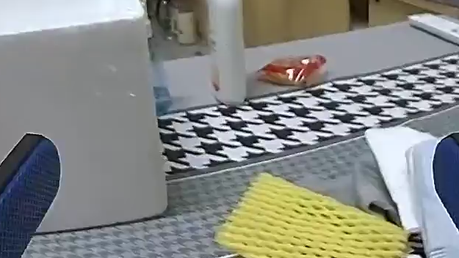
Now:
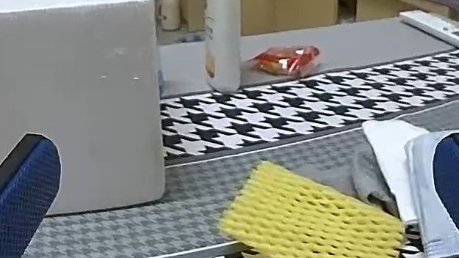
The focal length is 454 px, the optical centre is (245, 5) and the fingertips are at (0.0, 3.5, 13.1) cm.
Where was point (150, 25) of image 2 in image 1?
[143, 41]
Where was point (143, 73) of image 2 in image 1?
[139, 89]
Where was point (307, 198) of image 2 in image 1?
[307, 210]
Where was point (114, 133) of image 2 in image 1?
[115, 148]
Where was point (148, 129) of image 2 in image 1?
[148, 144]
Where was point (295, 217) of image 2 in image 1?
[294, 228]
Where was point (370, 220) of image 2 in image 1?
[371, 230]
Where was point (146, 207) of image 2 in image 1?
[149, 221]
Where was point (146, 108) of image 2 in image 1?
[144, 124]
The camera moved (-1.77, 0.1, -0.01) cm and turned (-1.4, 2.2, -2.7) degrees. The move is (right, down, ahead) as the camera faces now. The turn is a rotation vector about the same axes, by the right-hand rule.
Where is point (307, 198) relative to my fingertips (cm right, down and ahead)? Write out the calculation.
Same point in image 1: (307, 210)
Lens distortion: large, but it has little effect on this depth
Corrected for the turn = (307, 210) rotated by (1.4, -2.2, 2.7) degrees = (279, 198)
Parallax in x = 279 − 307 = -28 px
Pixels from centre = 279 − 245 = 34 px
Depth = (focal length × move right − pixels from centre × move ahead) ÷ parallax = (454 × (-1.77) − 34 × (-0.01)) ÷ (-28) = (-803.58 − (-0.34)) ÷ (-28) = -803.24 ÷ (-28) = 28.7 cm
Right of the camera ≈ 4.2 cm
Down from the camera ≈ 13.2 cm
From the fingertips = (right, down, depth) − fingertips = (4.2, 13.2, 28.7) − (0.0, 3.5, 13.1) = (4.2, 9.7, 15.6) cm
Between the fingers? no
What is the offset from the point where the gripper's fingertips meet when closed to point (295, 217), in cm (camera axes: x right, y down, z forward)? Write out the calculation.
Same point in image 1: (294, 228)
Lens distortion: large, but it has little effect on this depth
Corrected for the turn = (294, 228) rotated by (1.4, -2.2, 2.7) degrees = (266, 215)
Parallax in x = 266 − 295 = -29 px
Pixels from centre = 266 − 245 = 21 px
Depth = (focal length × move right − pixels from centre × move ahead) ÷ parallax = (454 × (-1.77) − 21 × (-0.01)) ÷ (-29) = (-803.58 − (-0.21)) ÷ (-29) = -803.37 ÷ (-29) = 27.7 cm
Right of the camera ≈ 3.4 cm
Down from the camera ≈ 14.1 cm
From the fingertips = (right, down, depth) − fingertips = (3.4, 14.1, 27.7) − (0.0, 3.5, 13.1) = (3.4, 10.6, 14.6) cm
Between the fingers? no
